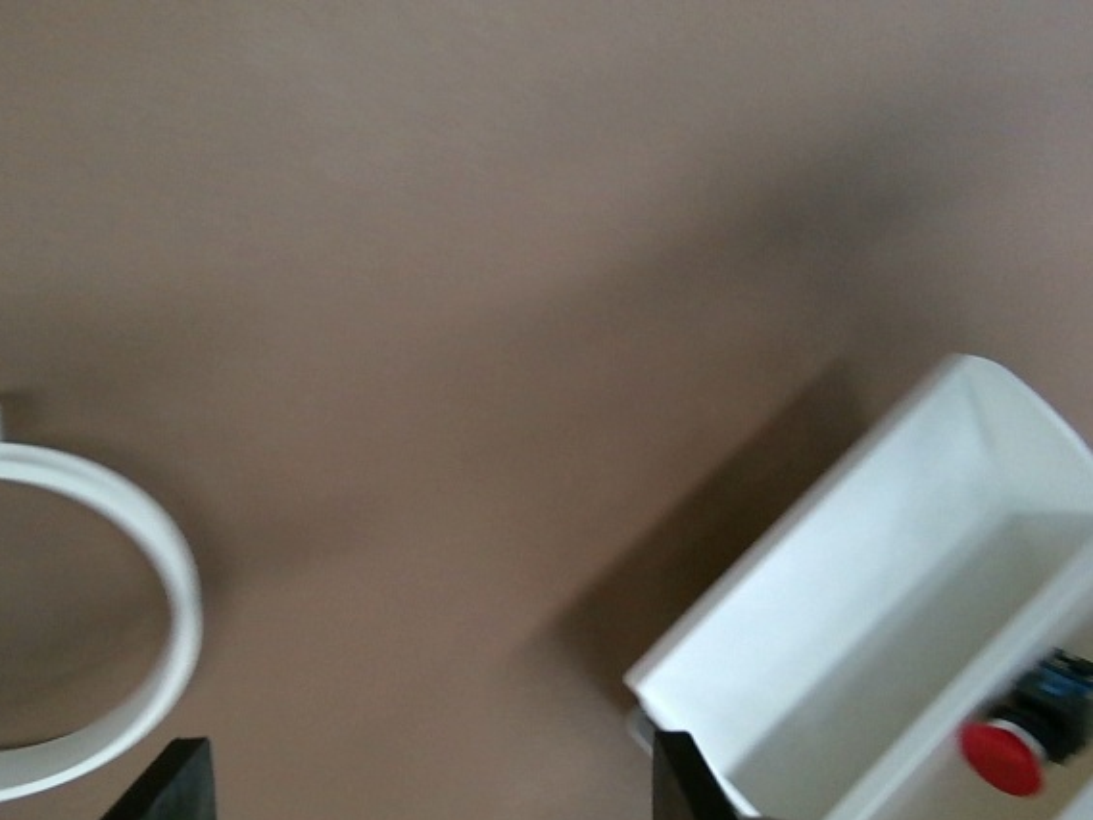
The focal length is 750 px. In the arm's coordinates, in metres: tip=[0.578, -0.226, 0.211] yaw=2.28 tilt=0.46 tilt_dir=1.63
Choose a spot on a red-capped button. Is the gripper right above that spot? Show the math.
Red-capped button: pixel (997, 747)
Going straight down, the gripper lands at: (292, 453)
Gap right in the picture ≈ 0.300 m
Gap up in the picture ≈ -0.146 m
Picture right, in the arm's axes = (cos(yaw), sin(yaw)) = (cos(2.28), sin(2.28)) = (-0.651, 0.759)
Picture up, in the arm's axes = (-sin(yaw), cos(yaw)) = (-0.759, -0.651)
Move = gap right * picture right + gap up * picture up = 0.300 * (-0.651, 0.759) + (-0.146) * (-0.759, -0.651) = (-0.084, 0.323) m
Target = tip + move = (0.578, -0.226) + (-0.084, 0.323) = (0.494, 0.097) m
Distance to move = sqrt((-0.084)^2 + 0.323^2) = 0.334 m
Lined up (within 0.02 m)? 0.334 >= 0.02, so no
